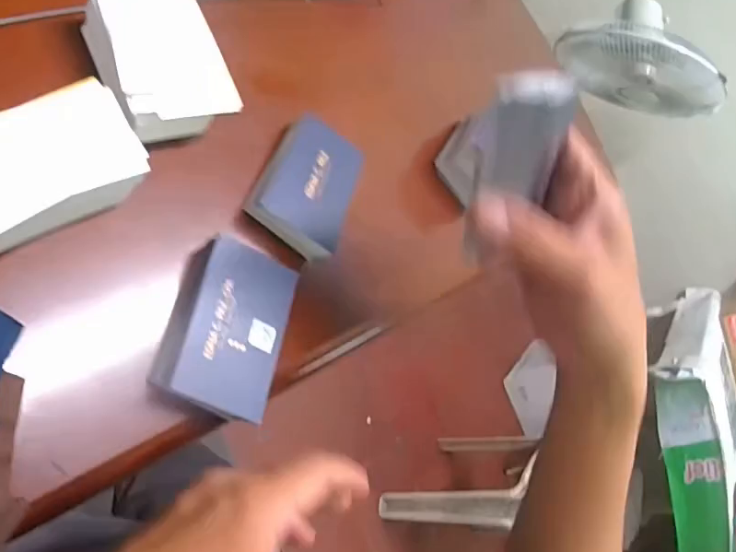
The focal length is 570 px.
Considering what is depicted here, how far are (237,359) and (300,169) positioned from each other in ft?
0.428

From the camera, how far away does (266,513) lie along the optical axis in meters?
0.220

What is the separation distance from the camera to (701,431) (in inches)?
45.44

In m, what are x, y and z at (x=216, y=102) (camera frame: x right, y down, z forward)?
(-0.077, -0.097, 0.292)

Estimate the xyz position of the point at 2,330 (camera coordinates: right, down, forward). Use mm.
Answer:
(-165, 20, 217)

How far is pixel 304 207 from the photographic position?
0.332 m

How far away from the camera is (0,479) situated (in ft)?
0.661

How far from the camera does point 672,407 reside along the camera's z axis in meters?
1.193

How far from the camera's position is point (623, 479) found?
0.303 metres

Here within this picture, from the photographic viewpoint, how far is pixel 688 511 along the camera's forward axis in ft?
4.003

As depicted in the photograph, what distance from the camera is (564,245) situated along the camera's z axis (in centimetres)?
25.3

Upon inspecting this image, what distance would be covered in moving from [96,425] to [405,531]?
45.46 inches

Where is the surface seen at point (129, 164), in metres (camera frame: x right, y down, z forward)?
(-0.107, -0.055, 0.242)

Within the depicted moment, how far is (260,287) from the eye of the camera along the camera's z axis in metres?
0.296
